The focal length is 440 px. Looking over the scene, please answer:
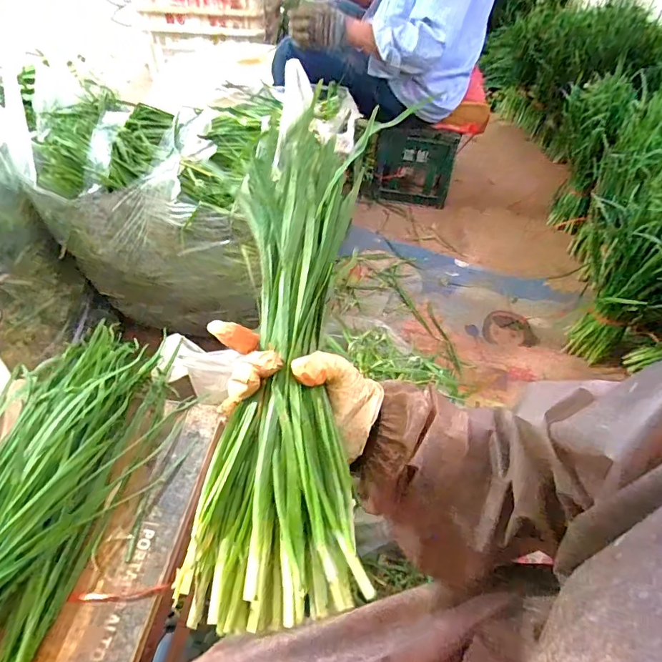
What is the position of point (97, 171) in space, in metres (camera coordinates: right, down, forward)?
(-0.431, -0.295, 0.819)

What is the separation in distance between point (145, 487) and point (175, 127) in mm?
692

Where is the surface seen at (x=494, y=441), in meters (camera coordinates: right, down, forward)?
(0.128, 0.087, 0.347)

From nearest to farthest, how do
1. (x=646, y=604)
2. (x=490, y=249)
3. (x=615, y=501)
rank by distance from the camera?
1. (x=646, y=604)
2. (x=615, y=501)
3. (x=490, y=249)

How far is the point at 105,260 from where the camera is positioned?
89.2cm

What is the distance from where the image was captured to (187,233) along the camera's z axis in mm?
836

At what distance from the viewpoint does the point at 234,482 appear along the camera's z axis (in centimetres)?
29.2

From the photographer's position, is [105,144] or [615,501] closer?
[615,501]

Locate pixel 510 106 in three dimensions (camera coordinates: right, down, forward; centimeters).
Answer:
(90.3, -113.0, 222.7)

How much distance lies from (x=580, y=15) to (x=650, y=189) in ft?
4.629

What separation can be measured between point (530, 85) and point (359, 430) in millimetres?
2480

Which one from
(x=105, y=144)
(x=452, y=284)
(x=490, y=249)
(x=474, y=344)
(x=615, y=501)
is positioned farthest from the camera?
(x=490, y=249)

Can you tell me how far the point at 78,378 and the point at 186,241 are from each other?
1.108 feet

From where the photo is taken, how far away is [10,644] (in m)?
0.424

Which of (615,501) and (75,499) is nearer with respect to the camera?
(615,501)

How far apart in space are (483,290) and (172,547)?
114.8 centimetres

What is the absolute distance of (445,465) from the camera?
1.091 ft

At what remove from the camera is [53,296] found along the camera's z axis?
982 millimetres

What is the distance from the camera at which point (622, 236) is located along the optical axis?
98.7 centimetres

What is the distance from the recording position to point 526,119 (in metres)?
2.199

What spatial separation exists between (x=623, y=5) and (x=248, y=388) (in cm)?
244.2

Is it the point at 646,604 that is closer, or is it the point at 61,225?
the point at 646,604

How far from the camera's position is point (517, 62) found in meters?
2.154
